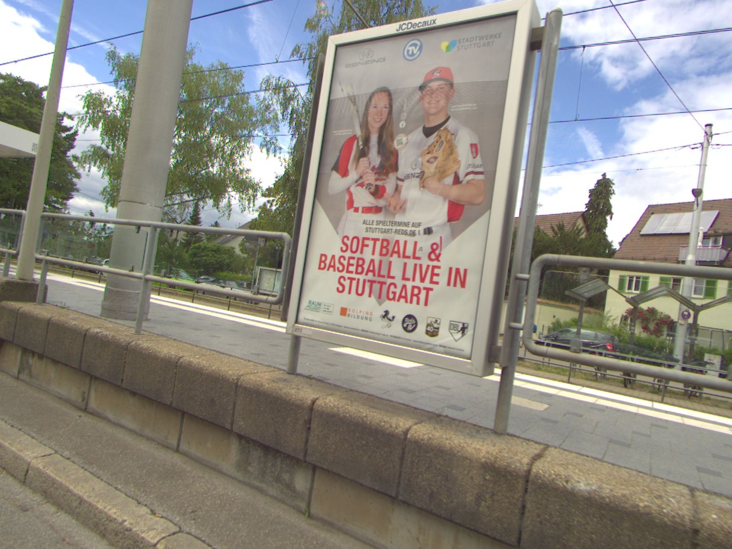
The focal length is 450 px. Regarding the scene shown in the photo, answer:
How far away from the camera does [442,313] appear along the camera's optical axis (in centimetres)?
236

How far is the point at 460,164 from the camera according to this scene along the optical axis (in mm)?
2378

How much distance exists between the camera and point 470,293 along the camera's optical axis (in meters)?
2.31

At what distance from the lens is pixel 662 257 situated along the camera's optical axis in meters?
30.8

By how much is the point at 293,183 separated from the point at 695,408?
1493 cm

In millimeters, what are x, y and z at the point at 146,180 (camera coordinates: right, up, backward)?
(-2133, 884, -4563)

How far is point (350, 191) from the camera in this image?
109 inches

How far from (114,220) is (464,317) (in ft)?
12.0

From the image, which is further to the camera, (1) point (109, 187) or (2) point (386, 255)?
(1) point (109, 187)

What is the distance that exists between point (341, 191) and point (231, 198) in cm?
2700

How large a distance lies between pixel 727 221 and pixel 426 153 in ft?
121

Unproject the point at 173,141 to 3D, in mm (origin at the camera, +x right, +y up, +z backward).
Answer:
(-1979, 1318, -4828)

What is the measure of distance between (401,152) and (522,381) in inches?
361

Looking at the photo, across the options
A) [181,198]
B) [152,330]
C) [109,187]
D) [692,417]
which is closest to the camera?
[152,330]

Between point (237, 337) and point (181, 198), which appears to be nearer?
point (237, 337)

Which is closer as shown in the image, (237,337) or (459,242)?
(459,242)

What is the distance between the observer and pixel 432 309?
2.39 m

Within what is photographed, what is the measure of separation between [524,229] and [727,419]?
974 centimetres

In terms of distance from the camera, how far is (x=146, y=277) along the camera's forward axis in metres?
3.82

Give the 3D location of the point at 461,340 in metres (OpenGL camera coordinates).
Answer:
(0.49, -0.33, -2.27)

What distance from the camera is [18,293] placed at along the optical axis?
15.5ft

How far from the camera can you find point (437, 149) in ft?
8.10

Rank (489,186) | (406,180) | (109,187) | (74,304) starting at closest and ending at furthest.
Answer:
(489,186)
(406,180)
(74,304)
(109,187)
